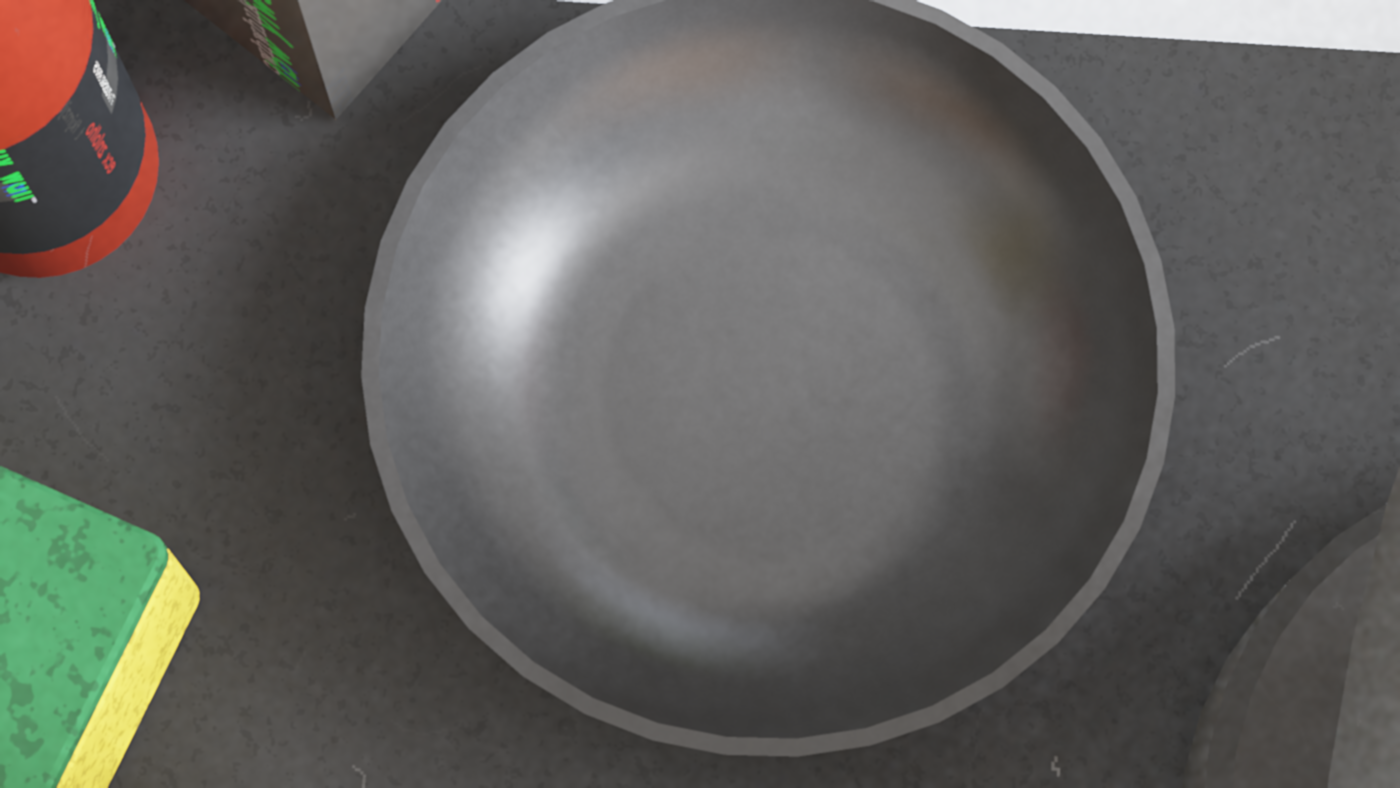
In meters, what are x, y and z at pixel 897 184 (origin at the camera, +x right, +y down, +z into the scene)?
(0.036, -0.038, 0.585)

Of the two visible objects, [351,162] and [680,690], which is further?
[351,162]

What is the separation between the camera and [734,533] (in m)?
0.57

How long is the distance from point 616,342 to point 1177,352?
10.3cm

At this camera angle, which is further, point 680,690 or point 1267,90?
point 1267,90

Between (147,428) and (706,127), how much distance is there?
0.12 m

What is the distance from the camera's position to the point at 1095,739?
1.858 feet

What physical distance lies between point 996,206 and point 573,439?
3.44 inches

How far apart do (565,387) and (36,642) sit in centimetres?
10.7

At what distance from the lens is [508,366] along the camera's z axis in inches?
22.65

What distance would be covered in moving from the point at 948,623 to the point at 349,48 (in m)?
0.15

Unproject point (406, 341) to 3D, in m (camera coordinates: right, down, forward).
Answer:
(-0.052, -0.009, 0.560)

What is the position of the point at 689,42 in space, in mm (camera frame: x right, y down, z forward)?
(-2, -64, 577)

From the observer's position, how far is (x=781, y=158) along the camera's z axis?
587mm

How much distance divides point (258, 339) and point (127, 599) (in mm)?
71

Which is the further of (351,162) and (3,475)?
(351,162)

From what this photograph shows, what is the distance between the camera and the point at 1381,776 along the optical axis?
0.44 metres

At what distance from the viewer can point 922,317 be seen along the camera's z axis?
0.58 metres

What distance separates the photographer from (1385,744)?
0.44 m

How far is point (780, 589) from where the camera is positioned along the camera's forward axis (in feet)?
1.87

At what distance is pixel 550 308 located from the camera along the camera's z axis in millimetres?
580
